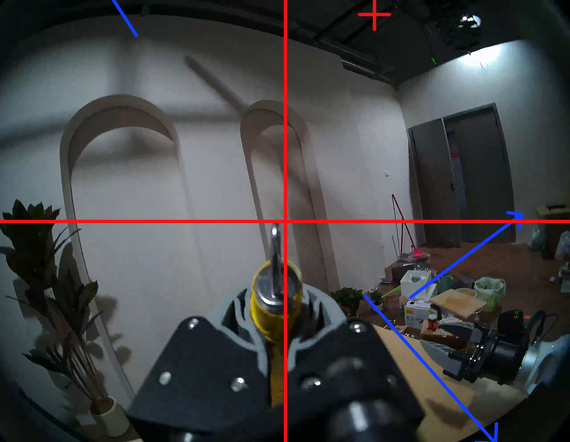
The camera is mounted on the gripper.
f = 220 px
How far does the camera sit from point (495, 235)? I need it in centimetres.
287 cm or so.
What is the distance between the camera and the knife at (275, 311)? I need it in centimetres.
8 cm.
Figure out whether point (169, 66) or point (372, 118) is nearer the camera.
The nearer one is point (169, 66).
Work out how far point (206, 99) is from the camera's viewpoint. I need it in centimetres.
It's roughly 164 cm from the lens.
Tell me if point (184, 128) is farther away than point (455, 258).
no
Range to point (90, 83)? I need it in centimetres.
The depth is 117 cm.
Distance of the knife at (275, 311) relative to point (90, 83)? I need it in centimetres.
About 196 cm, straight-line.
